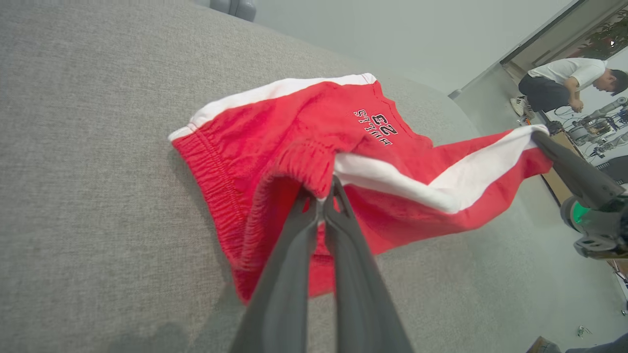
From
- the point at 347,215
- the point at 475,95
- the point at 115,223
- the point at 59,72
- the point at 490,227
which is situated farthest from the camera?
the point at 475,95

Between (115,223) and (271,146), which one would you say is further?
(271,146)

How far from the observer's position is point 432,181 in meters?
0.194

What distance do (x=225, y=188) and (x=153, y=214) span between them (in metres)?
0.044

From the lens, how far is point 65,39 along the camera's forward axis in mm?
167

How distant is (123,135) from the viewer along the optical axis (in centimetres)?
15.5

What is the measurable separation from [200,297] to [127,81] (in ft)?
0.535

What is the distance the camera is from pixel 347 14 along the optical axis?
649 mm

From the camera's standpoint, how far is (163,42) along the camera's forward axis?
211 mm

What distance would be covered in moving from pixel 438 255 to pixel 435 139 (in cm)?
20.0

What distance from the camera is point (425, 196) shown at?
0.461ft

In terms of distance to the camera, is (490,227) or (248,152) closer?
(248,152)

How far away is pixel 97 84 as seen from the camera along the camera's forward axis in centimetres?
16.3

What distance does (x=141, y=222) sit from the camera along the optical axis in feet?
0.452

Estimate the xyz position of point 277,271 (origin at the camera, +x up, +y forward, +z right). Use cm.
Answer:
(-2.6, 6.1, -0.9)

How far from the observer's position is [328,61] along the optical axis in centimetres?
35.4

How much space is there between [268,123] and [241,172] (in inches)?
2.00

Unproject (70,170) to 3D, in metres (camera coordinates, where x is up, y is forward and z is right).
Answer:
(-0.001, 0.132, -0.140)

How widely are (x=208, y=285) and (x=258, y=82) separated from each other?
0.188m

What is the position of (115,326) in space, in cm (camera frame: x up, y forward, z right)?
(-7.9, 11.4, -9.9)

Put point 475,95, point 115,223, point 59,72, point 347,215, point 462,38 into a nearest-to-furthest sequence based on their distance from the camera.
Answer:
1. point 347,215
2. point 115,223
3. point 59,72
4. point 462,38
5. point 475,95

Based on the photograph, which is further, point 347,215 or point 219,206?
point 219,206

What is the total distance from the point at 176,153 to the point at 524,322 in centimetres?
45.6
